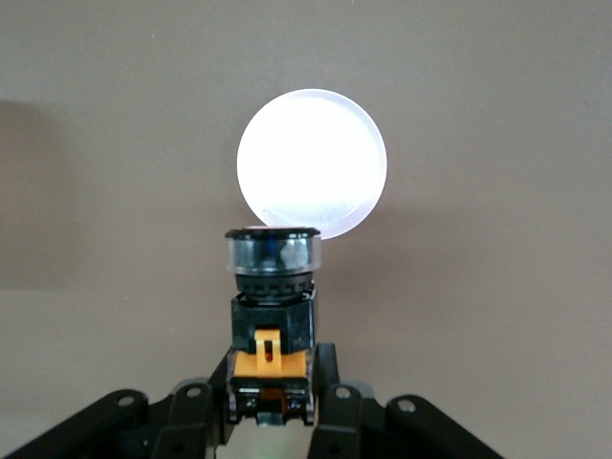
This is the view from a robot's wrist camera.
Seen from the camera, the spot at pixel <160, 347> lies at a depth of twenty-one inches.
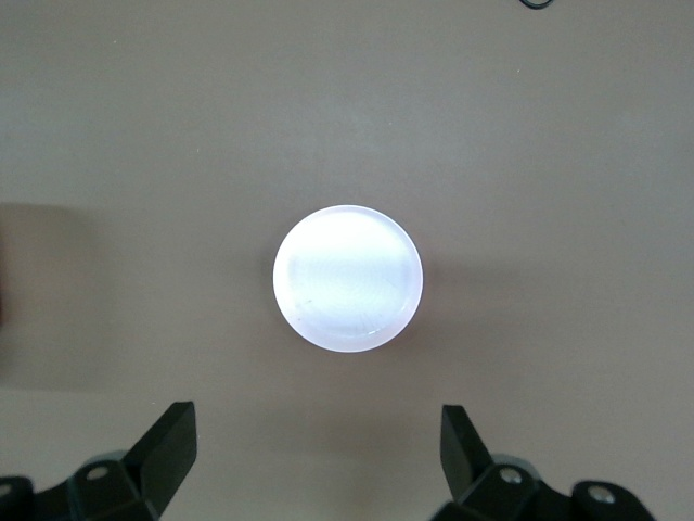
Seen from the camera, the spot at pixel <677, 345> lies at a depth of twenty-one inches.
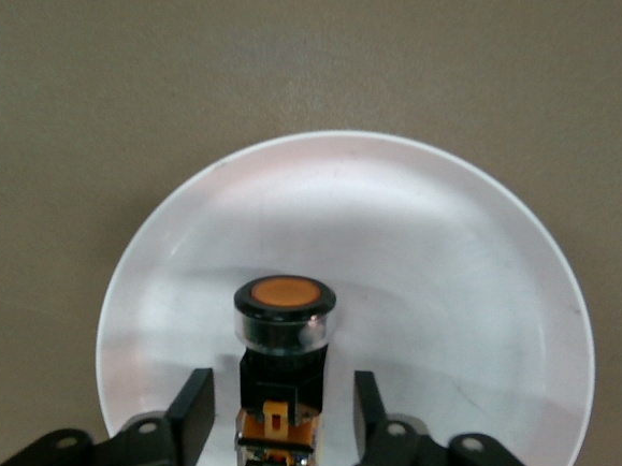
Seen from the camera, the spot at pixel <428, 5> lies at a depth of six inches.
